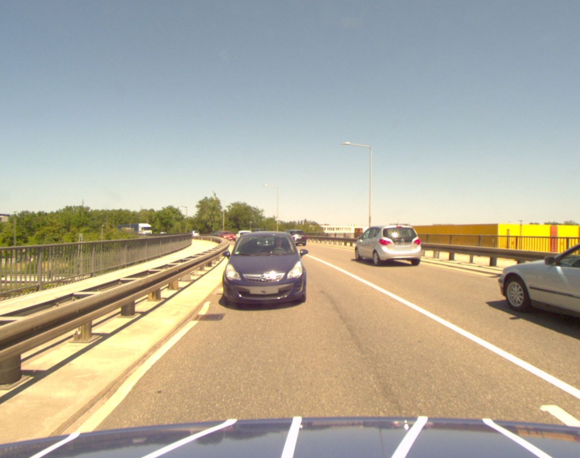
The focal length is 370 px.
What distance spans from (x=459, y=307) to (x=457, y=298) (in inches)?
33.4

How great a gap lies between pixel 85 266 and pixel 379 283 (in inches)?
318

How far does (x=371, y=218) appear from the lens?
31930mm

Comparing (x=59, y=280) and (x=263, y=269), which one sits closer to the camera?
(x=263, y=269)

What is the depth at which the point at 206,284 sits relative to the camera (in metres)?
10.5

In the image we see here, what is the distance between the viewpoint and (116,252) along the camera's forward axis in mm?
12063

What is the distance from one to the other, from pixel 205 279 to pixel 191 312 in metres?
4.34

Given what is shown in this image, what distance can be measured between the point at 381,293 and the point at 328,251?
1638 cm

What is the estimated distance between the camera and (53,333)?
3.61 meters

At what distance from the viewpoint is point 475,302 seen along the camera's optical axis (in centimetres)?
765

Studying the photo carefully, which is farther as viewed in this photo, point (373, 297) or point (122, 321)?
point (373, 297)

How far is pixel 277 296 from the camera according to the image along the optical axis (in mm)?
6812

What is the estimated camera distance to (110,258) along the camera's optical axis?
38.0ft

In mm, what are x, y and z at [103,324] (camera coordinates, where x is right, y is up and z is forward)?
(-2291, -1173, 4608)

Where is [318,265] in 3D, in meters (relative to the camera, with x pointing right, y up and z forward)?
(1.26, -1.59, 16.08)

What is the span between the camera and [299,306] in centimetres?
773

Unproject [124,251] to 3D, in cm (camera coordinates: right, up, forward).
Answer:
(-558, -76, 1269)

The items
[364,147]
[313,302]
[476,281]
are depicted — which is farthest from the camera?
[364,147]

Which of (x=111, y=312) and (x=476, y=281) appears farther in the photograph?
(x=476, y=281)

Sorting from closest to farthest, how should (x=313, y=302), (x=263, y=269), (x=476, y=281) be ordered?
(x=263, y=269) < (x=313, y=302) < (x=476, y=281)

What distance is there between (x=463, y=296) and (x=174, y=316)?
6.30 meters

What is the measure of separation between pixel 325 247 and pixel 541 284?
23.9 meters

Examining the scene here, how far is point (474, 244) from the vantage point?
58.2 feet
